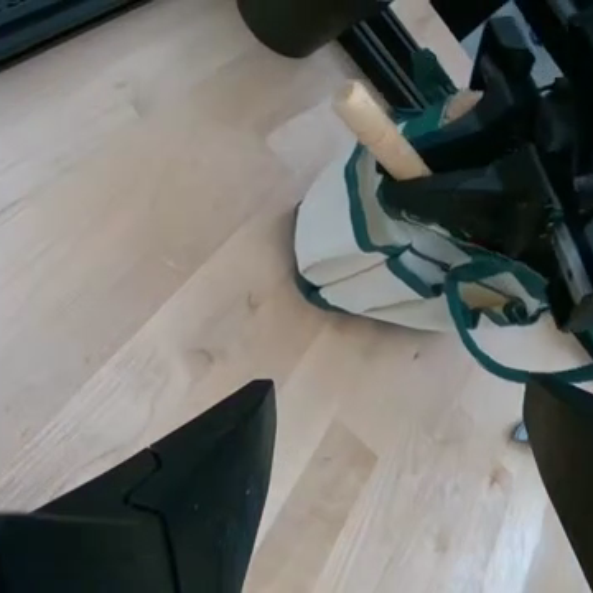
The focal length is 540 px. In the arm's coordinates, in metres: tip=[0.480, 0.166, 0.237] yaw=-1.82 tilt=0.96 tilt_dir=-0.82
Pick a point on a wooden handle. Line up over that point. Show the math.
Wooden handle: pixel (356, 107)
Spot straight below the gripper: (100, 478)
Gap right in the picture: about 0.034 m
Gap up in the picture: about 0.138 m
Picture right, in the arm's axes = (cos(yaw), sin(yaw)) = (cos(-1.82), sin(-1.82)) = (-0.247, -0.969)
Picture up, in the arm's axes = (-sin(yaw), cos(yaw)) = (0.969, -0.247)
Move = gap right * picture right + gap up * picture up = 0.034 * (-0.247, -0.969) + 0.138 * (0.969, -0.247) = (0.125, -0.067) m
Target = tip + move = (0.480, 0.166) + (0.125, -0.067) = (0.605, 0.099) m
Length of the move = sqrt(0.125^2 + (-0.067)^2) = 0.142 m
Lined up before the move (within 0.02 m)? 0.142 >= 0.02, so no
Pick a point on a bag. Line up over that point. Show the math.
Bag: pixel (386, 270)
Spot straight below the gripper: (100, 478)
Gap right in the picture: about 0.131 m
Gap up in the picture: about 0.128 m
Picture right, in the arm's axes = (cos(yaw), sin(yaw)) = (cos(-1.82), sin(-1.82)) = (-0.247, -0.969)
Picture up, in the arm's axes = (-sin(yaw), cos(yaw)) = (0.969, -0.247)
Move = gap right * picture right + gap up * picture up = 0.131 * (-0.247, -0.969) + 0.128 * (0.969, -0.247) = (0.092, -0.159) m
Target = tip + move = (0.480, 0.166) + (0.092, -0.159) = (0.572, 0.007) m
Length of the move = sqrt(0.092^2 + (-0.159)^2) = 0.184 m
Lined up before the move (within 0.02 m)? 0.184 >= 0.02, so no
